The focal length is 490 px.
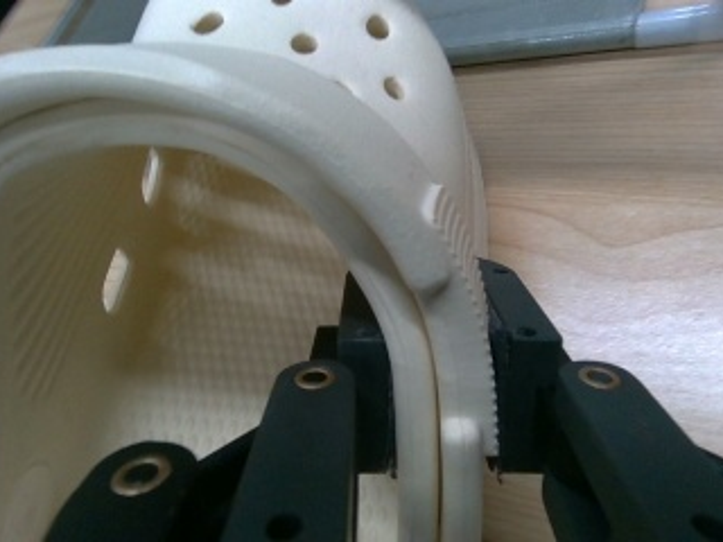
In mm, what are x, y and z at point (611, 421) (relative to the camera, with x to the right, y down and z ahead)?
(31, 19, 60)

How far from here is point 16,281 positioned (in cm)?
9.2

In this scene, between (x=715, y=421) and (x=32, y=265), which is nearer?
(x=32, y=265)

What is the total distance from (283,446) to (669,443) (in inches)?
1.79

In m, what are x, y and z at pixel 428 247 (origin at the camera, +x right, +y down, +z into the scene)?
(0.009, -0.003, 0.068)

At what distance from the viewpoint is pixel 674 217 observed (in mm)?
139

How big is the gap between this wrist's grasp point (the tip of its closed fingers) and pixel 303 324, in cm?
5.9

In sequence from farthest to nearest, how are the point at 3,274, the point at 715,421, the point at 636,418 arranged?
the point at 715,421 > the point at 3,274 > the point at 636,418

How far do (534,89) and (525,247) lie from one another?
6.7 cm

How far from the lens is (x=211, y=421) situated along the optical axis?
0.15 meters

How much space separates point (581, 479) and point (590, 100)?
0.15 meters

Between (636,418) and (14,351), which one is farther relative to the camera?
(14,351)

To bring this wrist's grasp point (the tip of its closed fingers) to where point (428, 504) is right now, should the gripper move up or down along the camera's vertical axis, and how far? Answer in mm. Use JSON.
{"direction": "down", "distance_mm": 29}

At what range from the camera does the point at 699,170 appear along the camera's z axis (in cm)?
14.2

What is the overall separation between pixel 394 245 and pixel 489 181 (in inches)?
4.64

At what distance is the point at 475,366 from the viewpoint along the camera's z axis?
0.07m

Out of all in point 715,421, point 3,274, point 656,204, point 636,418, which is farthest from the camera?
point 656,204

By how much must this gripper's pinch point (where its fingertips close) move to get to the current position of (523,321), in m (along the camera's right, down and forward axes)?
(0.012, 0.002, -0.034)

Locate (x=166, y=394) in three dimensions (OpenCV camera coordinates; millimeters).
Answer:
(-62, 39, 158)

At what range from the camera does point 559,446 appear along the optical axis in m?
0.07

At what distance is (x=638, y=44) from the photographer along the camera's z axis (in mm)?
166

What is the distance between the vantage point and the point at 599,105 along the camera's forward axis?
16.6cm

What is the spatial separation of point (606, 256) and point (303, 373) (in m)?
0.11

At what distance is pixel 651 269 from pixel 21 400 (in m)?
0.16

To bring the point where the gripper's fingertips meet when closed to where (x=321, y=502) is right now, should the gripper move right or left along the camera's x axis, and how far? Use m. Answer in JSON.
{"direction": "left", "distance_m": 0.018}

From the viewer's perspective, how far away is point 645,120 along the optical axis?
0.16 metres

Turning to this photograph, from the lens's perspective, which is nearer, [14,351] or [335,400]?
[335,400]
